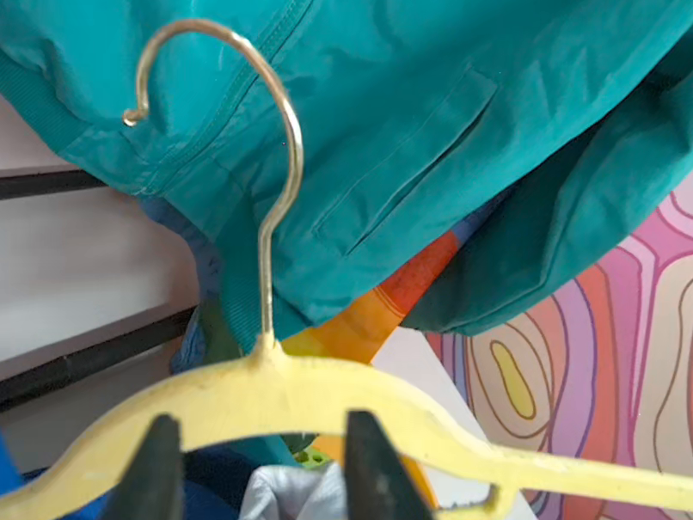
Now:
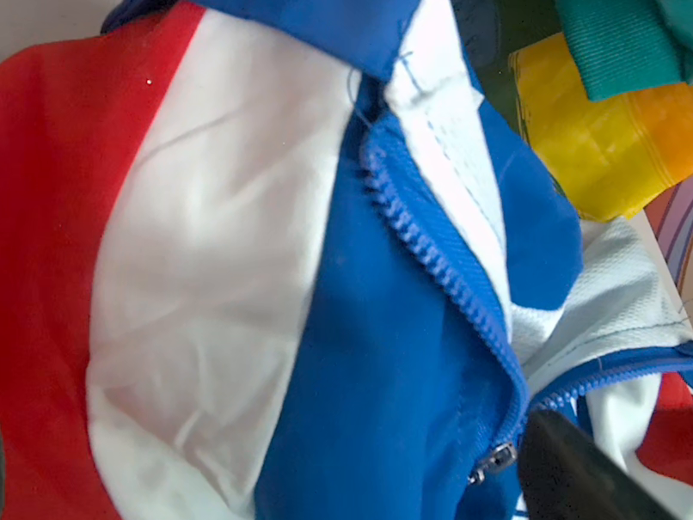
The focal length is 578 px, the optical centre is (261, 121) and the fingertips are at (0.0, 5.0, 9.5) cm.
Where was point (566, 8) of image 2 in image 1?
[226, 277]
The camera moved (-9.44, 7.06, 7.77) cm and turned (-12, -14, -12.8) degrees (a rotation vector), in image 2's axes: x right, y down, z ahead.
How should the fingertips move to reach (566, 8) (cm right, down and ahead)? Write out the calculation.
In image 1: (226, 277)
Lens distortion: small
Without the rotation = (226, 277) rotated by (12, 14, 12.8) degrees = (347, 158)
Disparity in x = 347 - 566 = -219 px
Pixels from centre = 347 - 261 = 86 px
Depth = (focal length · move right - pixels from centre · move ahead) / disparity = (578 · (-9.44) - 86 · 7.77) / (-219) = (-5456.32 - 668.22) / (-219) = -6124.54 / (-219) = 28.0 cm
Right of the camera ≈ 14.8 cm
Down from the camera ≈ -5.1 cm
From the fingertips = (right, down, depth) - fingertips = (14.8, -5.1, 28.0) - (0.0, 5.0, 9.5) = (14.8, -10.1, 18.5) cm
Between the fingers? no
